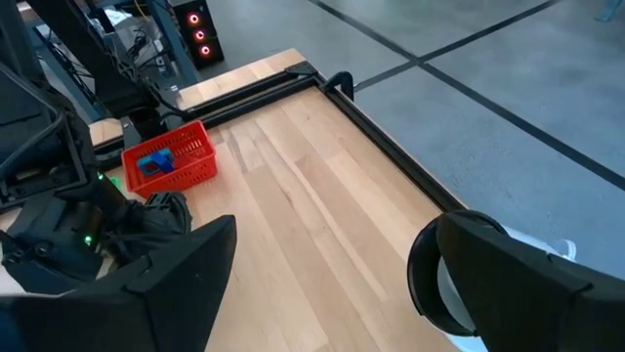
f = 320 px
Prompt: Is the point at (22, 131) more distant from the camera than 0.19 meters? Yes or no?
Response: yes

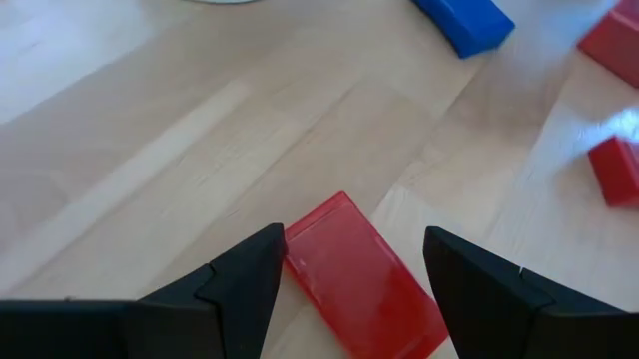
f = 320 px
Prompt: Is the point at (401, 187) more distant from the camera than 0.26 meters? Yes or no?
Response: no

